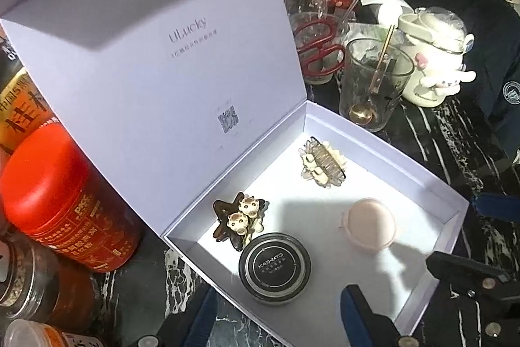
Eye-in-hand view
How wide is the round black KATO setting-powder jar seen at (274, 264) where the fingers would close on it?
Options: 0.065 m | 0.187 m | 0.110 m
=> 0.065 m
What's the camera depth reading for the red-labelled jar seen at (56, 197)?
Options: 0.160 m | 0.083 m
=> 0.160 m
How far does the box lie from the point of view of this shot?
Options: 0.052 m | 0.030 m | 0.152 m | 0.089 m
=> 0.152 m
